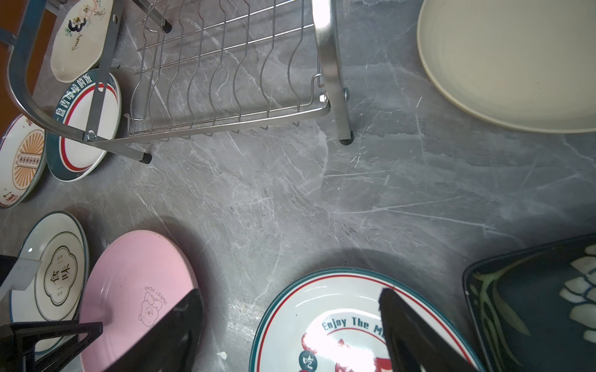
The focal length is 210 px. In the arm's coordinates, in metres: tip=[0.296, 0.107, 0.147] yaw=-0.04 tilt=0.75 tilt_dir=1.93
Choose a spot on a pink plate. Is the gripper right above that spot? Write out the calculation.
Pink plate: pixel (138, 273)
Going straight down, the gripper lands at: (332, 258)
Error right in the picture ≈ -0.279 m
Error up in the picture ≈ -0.031 m
Picture right, in the arm's axes = (cos(yaw), sin(yaw)) = (cos(-0.04), sin(-0.04)) = (0.999, -0.040)
Picture up, in the arm's axes = (-sin(yaw), cos(yaw)) = (0.040, 0.999)
Move = error right · picture right + error up · picture up = -0.279 · (0.999, -0.040) + (-0.031) · (0.040, 0.999) = (-0.280, -0.020) m
New position = tip + move = (0.296, 0.107) + (-0.280, -0.020) = (0.016, 0.087) m
Length of the move = √((-0.280)² + (-0.020)²) = 0.281 m
Lined up (within 0.02 m)? 0.281 ≥ 0.02, so no
